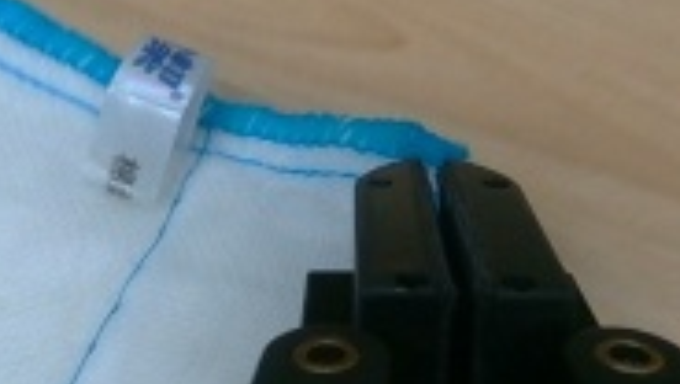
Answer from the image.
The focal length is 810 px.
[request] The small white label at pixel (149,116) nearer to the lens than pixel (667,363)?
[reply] No
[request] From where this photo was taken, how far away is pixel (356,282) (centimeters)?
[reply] 7.9 centimeters
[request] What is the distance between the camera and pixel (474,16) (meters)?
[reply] 0.160 meters
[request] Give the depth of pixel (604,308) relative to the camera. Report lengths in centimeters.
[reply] 13.2 centimeters
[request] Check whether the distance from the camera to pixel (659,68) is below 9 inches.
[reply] Yes
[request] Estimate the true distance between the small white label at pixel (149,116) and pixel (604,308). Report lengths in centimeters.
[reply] 7.9 centimeters
